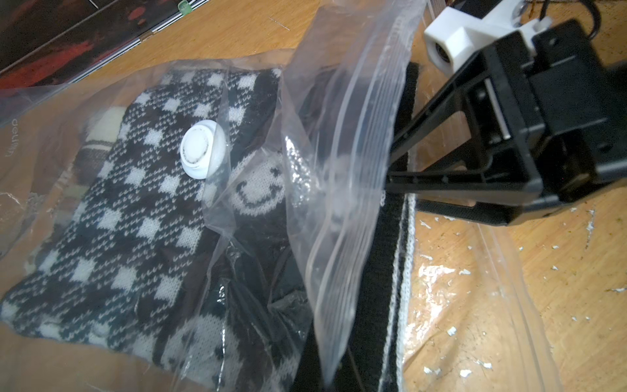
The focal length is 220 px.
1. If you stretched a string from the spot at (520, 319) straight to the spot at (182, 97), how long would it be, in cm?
36.9cm
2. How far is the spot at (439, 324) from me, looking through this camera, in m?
0.187m
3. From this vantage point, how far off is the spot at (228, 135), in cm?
21.4cm
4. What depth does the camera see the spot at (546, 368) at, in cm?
16.9cm
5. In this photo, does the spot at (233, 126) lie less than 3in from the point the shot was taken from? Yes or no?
no
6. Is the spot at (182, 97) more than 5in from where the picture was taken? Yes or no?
yes
